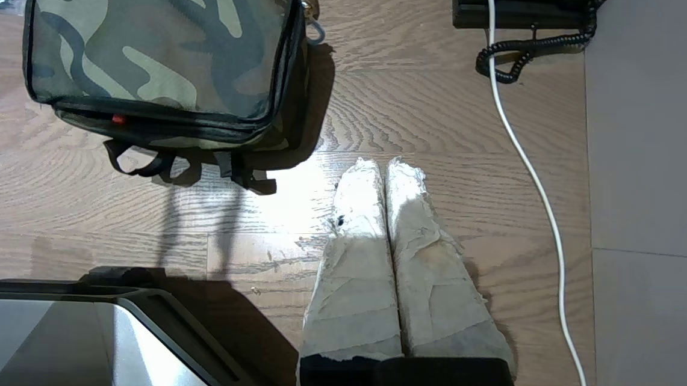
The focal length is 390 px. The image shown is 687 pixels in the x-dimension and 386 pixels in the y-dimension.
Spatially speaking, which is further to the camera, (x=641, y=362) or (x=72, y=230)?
(x=72, y=230)

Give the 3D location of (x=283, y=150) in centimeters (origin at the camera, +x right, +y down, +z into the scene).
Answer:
(-9.6, -6.8, 61.8)

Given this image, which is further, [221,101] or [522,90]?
[522,90]

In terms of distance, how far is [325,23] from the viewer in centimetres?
64.6

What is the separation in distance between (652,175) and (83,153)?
2.705 ft

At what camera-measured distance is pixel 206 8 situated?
46.3 centimetres

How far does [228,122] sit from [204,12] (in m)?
0.133

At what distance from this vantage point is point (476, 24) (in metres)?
0.628

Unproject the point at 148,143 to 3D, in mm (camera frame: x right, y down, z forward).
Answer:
(-252, -63, 504)

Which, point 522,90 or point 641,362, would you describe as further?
point 522,90

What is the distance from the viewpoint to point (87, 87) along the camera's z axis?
46.6cm

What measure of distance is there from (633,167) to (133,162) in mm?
736

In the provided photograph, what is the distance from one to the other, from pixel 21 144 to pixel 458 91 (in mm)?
721

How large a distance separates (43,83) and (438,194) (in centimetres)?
54.9

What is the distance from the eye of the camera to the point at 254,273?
0.611m

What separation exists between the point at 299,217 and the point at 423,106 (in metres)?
0.269

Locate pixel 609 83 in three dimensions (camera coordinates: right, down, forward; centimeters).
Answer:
(38.9, -16.0, 56.1)

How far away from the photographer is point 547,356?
60.1 cm

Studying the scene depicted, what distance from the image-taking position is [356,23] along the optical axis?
645mm

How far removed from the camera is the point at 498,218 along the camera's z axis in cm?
61.0

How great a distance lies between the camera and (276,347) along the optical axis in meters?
0.604
